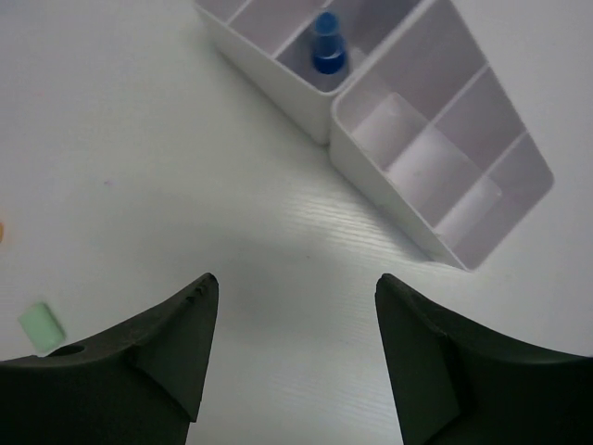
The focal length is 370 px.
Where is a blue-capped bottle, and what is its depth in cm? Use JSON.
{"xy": [326, 51], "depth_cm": 21.3}
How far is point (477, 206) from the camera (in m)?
0.323
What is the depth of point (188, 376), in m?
0.108
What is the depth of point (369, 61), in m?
0.197
